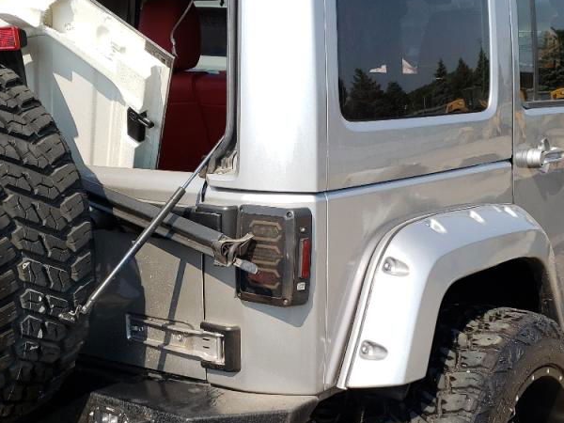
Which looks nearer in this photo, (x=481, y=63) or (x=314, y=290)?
(x=314, y=290)

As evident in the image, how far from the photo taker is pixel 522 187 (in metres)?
2.98

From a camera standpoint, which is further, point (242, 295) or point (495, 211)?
point (495, 211)

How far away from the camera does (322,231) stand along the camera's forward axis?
2.12 metres

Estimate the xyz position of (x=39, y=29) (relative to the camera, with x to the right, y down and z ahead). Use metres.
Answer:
(-0.65, -0.49, 2.42)

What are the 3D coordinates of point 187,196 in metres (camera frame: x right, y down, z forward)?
(-0.23, -0.04, 2.22)

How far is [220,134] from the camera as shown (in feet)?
9.57

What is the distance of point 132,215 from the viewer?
2259mm

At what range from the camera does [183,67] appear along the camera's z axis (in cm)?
294

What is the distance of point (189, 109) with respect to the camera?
9.38 ft

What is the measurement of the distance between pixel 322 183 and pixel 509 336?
784 mm

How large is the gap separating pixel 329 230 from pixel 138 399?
623mm

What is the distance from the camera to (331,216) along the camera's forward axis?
2.13 m

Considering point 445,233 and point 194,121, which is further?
point 194,121

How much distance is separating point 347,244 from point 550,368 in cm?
90

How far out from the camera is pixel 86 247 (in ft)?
6.93

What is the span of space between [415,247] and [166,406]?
74cm

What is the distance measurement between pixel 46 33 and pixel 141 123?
35 cm

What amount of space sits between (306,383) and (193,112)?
107 centimetres

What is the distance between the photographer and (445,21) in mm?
2636

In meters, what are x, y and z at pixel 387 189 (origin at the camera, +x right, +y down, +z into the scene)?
(0.27, -0.06, 2.33)
